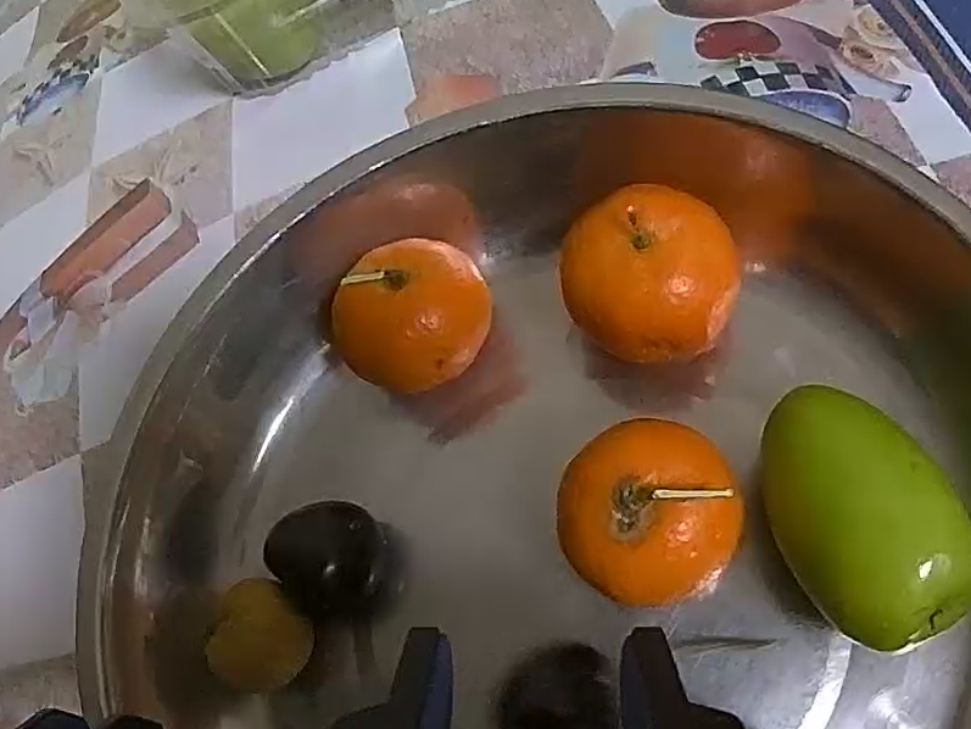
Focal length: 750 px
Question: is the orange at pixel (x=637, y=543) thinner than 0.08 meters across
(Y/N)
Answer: Y

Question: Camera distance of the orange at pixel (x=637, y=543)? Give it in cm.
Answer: approx. 13.4 centimeters

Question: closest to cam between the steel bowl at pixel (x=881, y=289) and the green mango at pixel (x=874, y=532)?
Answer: the green mango

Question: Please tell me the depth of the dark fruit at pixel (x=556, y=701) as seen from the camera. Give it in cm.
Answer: approx. 14.7 centimeters

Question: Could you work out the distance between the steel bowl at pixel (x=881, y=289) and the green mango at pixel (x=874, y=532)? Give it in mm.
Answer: approx. 66 millimeters

